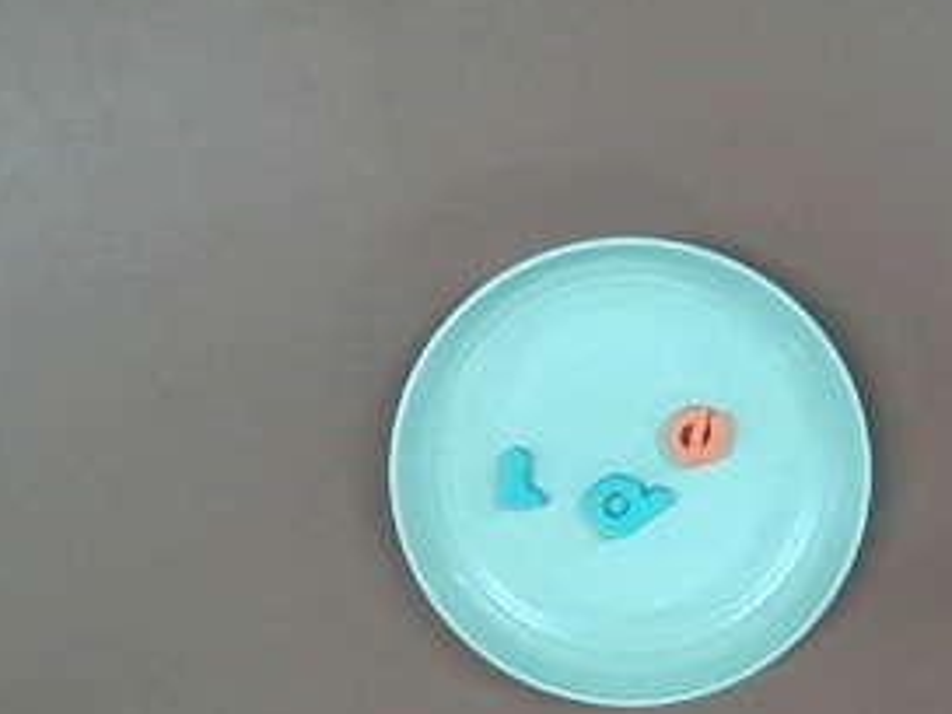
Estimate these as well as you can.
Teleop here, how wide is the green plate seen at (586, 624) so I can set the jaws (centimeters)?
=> Around 20.0 centimeters
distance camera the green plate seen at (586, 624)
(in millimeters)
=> Around 593 millimeters
